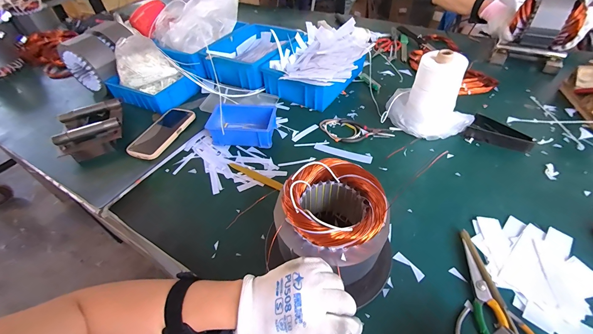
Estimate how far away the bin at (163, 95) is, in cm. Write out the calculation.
Edges: (116, 63), (200, 90)
Real span ~ 23.3 cm
Span in pixels = sqrt((200 - 116)**2 + (90 - 63)**2) = 88 px
Focal length ~ 270 px
Distance = focal length * real span / span in pixels = 270 * 23.3 / 88 = 71.5 cm
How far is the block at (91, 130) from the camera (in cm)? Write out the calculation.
Edges: (51, 141), (122, 119)
Real span ~ 17.5 cm
Span in pixels = sqrt((122 - 51)**2 + (141 - 119)**2) = 74 px
Distance = focal length * real span / span in pixels = 270 * 17.5 / 74 = 63.9 cm
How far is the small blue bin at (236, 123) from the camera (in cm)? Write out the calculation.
Edges: (206, 123), (275, 127)
Real span ~ 16.3 cm
Span in pixels = sqrt((275 - 206)**2 + (127 - 123)**2) = 69 px
Distance = focal length * real span / span in pixels = 270 * 16.3 / 69 = 63.8 cm
